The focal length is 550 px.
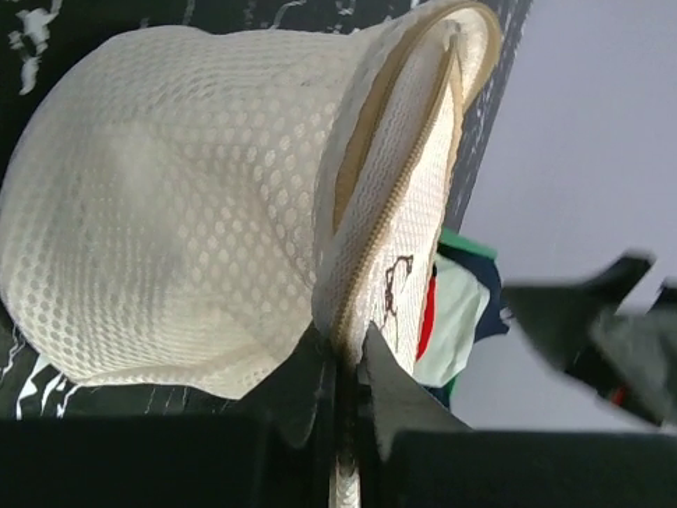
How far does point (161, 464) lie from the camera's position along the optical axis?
1.33 inches

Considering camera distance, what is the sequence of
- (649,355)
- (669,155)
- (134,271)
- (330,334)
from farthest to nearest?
1. (669,155)
2. (649,355)
3. (134,271)
4. (330,334)

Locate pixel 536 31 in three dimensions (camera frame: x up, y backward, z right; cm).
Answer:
(34.3, -82.6, 30.5)

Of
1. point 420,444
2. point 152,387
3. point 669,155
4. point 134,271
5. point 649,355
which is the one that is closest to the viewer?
point 420,444

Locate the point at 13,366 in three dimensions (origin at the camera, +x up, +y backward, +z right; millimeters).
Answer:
(-42, -205, -121)

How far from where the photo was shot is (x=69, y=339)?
19.7 cm

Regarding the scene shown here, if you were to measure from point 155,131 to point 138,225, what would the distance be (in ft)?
0.09

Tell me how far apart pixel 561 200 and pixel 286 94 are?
28.51 inches

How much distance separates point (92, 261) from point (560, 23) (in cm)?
83.9

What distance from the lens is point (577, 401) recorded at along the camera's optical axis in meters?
0.75

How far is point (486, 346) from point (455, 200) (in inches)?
9.38

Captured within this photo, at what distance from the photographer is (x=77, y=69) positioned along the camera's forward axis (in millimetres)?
185

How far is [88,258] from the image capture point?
0.18m

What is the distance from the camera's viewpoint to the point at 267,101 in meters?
0.15

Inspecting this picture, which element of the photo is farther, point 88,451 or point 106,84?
point 106,84

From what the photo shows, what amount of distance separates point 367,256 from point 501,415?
751 millimetres

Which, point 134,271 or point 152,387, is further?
point 152,387

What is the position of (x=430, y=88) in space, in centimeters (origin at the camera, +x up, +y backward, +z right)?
(3.8, -12.4, 2.1)

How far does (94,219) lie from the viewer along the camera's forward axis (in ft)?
0.57

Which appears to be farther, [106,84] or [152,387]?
[152,387]

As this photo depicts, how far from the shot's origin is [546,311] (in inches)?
13.13

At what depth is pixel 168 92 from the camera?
0.17 meters

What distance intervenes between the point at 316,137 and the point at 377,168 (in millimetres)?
30
